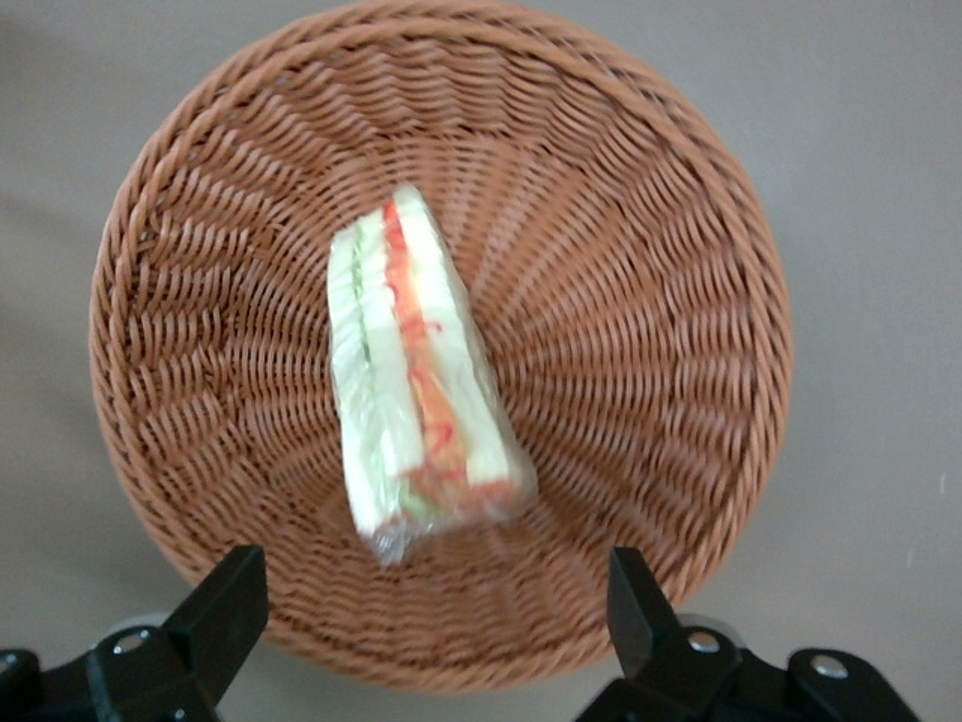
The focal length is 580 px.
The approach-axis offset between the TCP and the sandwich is 24 mm.
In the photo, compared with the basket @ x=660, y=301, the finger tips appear lower.
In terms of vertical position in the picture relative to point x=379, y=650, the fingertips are further up.
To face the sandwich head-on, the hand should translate 7 mm left and 39 mm up.
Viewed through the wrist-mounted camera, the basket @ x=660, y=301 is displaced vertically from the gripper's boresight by 65 mm up.
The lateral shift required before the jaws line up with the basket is 94 mm right.
